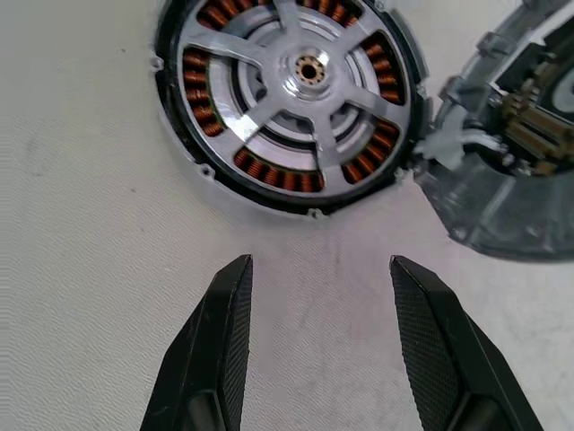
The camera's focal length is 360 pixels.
Query: Which is farther away in this picture, the spoked rotor located at x=292, y=99 or pixel x=515, y=177? Tell me briefly.
Result: Farther: the spoked rotor located at x=292, y=99
Query: From the camera's point of view, is pixel x=235, y=82 or pixel x=543, y=242 farther away? Tell me briefly.
Result: That would be pixel x=235, y=82.
Query: Kindly provide the distance between pixel x=65, y=47 and the spoked rotor located at x=292, y=99. Tell me briefly.
Result: I'd say 8.4 centimetres.
